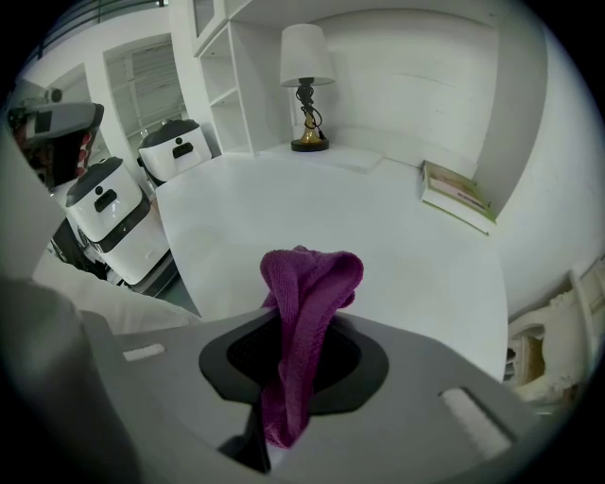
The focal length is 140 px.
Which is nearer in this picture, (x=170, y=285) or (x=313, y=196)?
(x=313, y=196)

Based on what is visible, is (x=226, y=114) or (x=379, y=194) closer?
(x=379, y=194)

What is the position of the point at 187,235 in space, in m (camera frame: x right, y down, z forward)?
(-0.192, -0.002, 0.206)

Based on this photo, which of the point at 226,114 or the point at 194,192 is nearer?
the point at 194,192

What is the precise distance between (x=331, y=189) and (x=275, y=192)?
0.109 m

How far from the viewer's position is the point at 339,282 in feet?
0.294

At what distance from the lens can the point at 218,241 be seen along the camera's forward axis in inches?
7.51

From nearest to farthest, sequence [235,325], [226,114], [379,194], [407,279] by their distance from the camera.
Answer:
[235,325] → [407,279] → [379,194] → [226,114]

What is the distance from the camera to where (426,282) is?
124 mm

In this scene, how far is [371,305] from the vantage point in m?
0.119

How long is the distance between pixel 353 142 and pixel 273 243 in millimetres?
480

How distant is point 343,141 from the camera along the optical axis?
453 mm

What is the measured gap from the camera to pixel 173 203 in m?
0.301

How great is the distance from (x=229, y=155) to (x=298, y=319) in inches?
28.63

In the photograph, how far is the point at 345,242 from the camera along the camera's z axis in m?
0.173

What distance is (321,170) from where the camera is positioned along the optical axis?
329mm

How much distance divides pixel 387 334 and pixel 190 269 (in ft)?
0.707

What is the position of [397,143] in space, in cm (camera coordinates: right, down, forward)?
(30.1, -29.2, 34.6)

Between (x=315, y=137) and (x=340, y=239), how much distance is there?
399mm

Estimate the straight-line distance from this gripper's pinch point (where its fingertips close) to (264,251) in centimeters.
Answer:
8.4

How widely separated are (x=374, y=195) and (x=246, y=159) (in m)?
0.461

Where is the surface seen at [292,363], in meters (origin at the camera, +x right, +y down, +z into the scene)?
(-0.005, 0.073, 0.066)

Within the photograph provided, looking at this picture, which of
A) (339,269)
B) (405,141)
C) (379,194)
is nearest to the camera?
(339,269)

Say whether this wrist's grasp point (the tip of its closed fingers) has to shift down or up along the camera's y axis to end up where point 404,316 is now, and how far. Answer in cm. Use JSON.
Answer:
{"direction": "down", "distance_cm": 2.1}

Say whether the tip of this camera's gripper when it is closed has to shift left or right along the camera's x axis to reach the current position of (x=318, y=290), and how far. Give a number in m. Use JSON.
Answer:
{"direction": "right", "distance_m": 0.018}

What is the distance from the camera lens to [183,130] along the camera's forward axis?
72.5cm

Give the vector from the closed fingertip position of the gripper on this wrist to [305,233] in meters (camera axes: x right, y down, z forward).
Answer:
(0.014, -0.059, 0.083)
